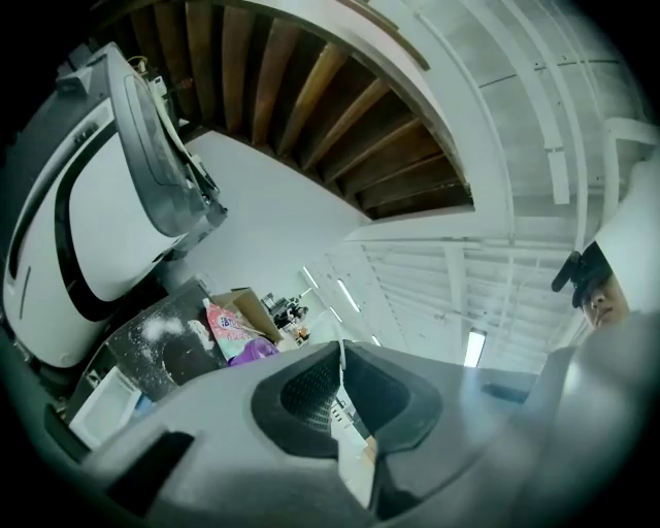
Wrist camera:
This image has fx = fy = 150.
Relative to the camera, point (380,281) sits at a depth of 270.9 cm.
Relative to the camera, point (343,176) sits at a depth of 145.5 cm.
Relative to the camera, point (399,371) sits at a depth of 6.2 cm.
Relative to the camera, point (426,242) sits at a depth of 132.1 cm.
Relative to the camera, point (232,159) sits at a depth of 114.1 cm.
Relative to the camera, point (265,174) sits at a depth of 133.0 cm.
